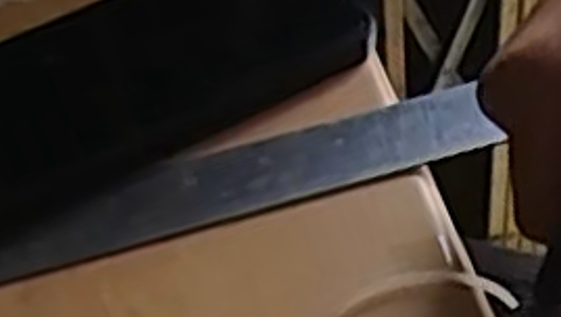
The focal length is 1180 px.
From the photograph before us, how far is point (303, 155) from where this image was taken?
0.39 metres

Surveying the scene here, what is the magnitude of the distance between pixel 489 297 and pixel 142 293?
0.342 ft

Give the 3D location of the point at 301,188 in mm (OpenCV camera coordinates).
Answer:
(7, 10, 383)

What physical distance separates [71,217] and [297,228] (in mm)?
72

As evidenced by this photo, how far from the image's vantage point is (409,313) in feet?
1.14

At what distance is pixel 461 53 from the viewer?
101.9 centimetres

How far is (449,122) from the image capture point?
1.298 ft

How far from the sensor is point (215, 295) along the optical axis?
35.9cm

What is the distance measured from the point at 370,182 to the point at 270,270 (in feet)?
0.15

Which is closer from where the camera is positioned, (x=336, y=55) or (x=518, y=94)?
(x=518, y=94)

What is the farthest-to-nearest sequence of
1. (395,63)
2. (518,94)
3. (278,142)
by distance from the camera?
(395,63), (278,142), (518,94)

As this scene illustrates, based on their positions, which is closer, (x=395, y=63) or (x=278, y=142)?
(x=278, y=142)

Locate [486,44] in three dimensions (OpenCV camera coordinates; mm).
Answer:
(177, -98, 1007)

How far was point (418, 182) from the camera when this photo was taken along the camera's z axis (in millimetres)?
382

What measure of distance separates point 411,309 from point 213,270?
0.206 ft

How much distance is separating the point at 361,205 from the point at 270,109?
0.171ft

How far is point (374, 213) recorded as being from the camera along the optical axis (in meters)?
0.38

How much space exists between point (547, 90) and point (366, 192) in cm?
8.7

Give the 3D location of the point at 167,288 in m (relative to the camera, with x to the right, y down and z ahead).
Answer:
(-0.034, 0.039, 0.363)

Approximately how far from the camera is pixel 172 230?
0.38 meters

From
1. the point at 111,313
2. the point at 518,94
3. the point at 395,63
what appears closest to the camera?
the point at 518,94

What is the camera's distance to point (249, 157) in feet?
1.29

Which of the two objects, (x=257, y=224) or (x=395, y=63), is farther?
(x=395, y=63)
